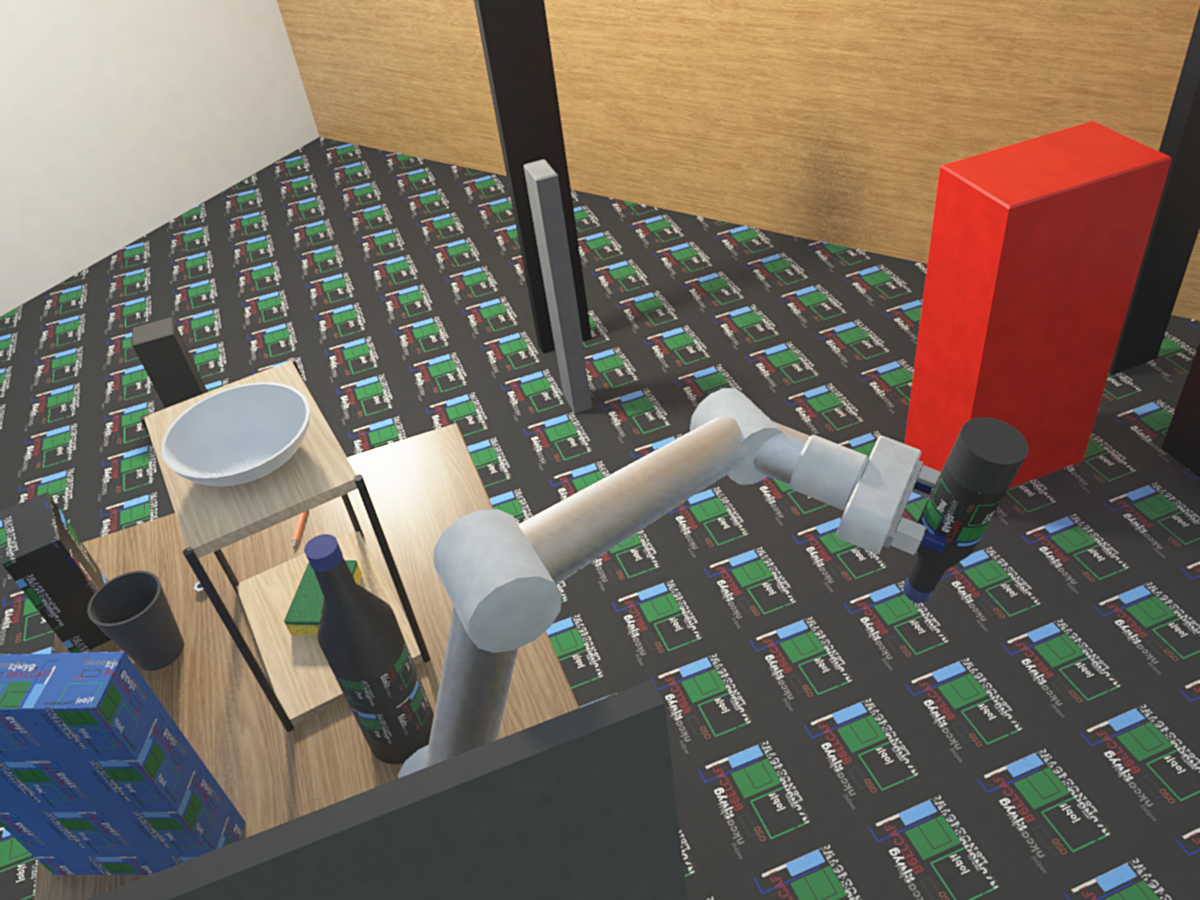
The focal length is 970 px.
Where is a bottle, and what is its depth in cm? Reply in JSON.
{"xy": [369, 658], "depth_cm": 91.7}
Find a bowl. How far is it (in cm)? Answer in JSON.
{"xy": [237, 434], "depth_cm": 100.8}
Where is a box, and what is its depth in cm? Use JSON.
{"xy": [102, 770], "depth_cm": 83.5}
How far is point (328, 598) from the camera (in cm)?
88.9
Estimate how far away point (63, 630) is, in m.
1.167
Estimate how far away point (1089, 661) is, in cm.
201.6
